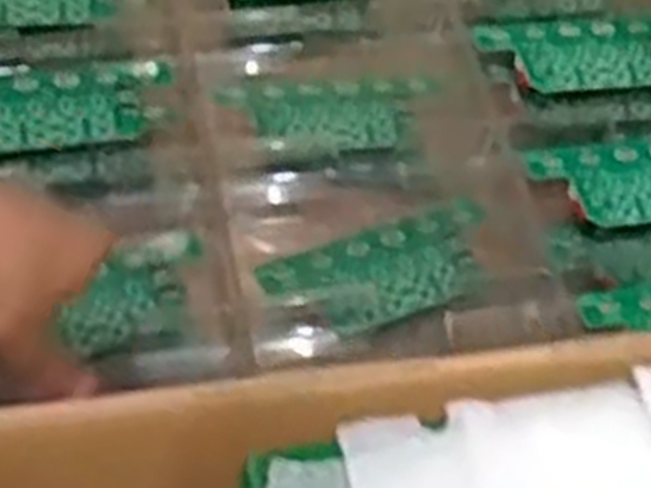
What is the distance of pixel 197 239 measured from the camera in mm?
712

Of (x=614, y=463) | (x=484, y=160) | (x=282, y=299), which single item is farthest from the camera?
(x=484, y=160)

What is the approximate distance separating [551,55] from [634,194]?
10.6 centimetres

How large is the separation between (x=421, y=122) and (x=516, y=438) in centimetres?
42.2

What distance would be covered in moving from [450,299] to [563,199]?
0.10 metres

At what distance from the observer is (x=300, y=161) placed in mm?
741

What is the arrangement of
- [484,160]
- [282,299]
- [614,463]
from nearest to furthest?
[614,463]
[282,299]
[484,160]

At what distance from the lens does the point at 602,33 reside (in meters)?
0.80

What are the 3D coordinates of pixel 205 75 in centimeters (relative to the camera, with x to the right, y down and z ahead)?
(-6.7, -9.5, 75.5)

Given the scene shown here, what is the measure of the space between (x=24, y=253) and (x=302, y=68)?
0.38 m

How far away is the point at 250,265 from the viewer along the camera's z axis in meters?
0.68

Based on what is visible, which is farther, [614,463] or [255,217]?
[255,217]

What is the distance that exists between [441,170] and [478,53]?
0.252 ft

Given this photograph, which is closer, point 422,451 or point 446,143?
point 422,451

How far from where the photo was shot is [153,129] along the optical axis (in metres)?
0.74

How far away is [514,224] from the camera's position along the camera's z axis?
734 millimetres

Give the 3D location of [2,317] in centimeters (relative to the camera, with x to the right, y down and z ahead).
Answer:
(-10.7, 2.4, 44.6)

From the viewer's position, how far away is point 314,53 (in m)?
0.80

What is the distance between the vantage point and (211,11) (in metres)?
0.84

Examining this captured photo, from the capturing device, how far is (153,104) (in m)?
0.75

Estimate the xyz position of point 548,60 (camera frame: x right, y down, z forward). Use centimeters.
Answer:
(12.8, -10.6, 76.9)

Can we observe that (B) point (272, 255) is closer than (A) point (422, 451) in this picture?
No

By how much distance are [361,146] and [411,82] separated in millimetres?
61
